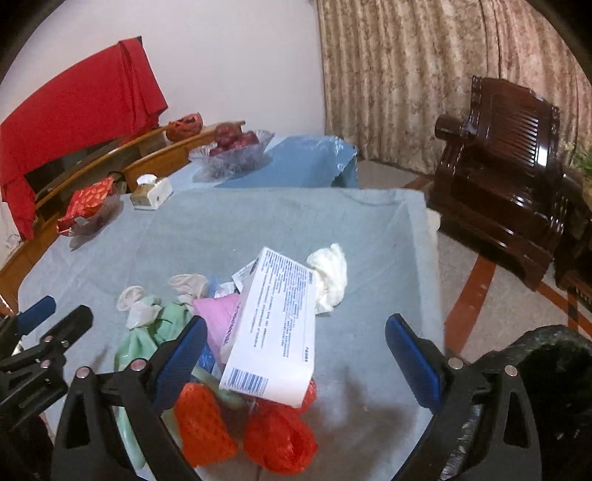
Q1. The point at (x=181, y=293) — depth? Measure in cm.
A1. 20.2 cm

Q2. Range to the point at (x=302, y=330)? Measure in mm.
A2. 159 mm

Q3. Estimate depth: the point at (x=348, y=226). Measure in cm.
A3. 32.9 cm

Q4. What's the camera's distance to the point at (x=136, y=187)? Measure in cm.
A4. 101.8 cm

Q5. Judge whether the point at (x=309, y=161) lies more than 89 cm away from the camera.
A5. no

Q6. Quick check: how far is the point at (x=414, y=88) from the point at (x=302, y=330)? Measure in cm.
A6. 210.7 cm

